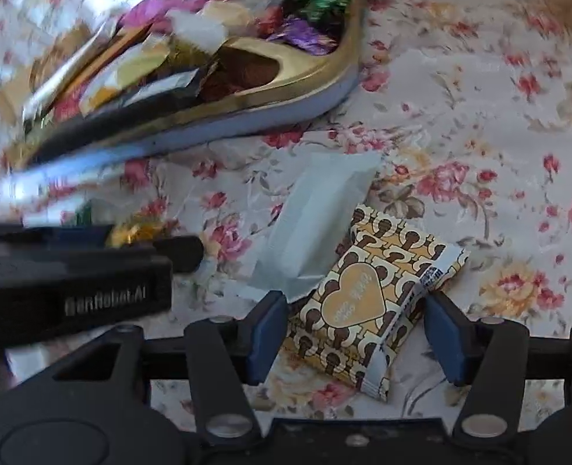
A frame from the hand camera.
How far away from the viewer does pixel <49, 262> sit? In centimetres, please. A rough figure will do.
12

